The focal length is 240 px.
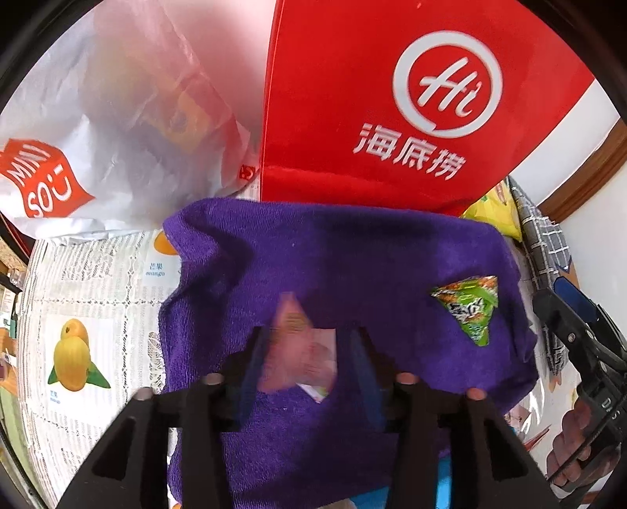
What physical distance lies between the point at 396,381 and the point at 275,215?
14.0 centimetres

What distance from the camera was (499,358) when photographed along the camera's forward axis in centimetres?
19.2

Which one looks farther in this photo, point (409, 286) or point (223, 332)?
point (409, 286)

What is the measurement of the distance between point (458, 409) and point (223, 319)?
14.8cm

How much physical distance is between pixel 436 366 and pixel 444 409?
140 mm

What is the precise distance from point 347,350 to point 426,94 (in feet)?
0.623

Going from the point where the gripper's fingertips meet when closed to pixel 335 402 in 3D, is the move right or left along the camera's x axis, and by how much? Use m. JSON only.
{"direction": "right", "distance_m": 0.019}

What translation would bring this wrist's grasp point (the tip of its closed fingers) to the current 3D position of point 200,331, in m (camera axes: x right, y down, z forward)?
(-0.065, 0.001, 0.001)

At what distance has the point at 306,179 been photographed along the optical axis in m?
0.185

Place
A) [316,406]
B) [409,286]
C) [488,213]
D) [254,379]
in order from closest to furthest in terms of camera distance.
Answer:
[254,379] < [316,406] < [409,286] < [488,213]

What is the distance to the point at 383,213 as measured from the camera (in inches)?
7.67

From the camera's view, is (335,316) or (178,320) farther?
(335,316)

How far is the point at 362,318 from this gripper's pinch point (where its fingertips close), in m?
0.070

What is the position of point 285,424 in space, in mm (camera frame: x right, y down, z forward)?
(-16, 104, 141)

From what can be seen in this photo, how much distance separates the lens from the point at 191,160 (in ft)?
0.465

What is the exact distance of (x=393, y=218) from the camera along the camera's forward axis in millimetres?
199

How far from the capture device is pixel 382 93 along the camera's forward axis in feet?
0.370

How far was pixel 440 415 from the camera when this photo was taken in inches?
2.44

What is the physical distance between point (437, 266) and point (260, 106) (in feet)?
0.816

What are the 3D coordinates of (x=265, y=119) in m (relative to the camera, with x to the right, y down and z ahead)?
(-0.028, -0.099, 0.130)

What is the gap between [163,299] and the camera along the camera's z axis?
0.160 m

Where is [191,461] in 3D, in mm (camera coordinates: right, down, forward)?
(-29, 47, 40)

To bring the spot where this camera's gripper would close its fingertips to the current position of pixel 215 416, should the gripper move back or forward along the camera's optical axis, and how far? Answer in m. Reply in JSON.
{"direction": "back", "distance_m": 0.069}

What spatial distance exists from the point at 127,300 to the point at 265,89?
184 millimetres

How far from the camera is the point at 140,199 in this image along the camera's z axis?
131 mm

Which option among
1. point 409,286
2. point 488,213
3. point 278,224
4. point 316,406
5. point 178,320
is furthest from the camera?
point 488,213

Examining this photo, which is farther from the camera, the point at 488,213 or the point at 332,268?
the point at 488,213
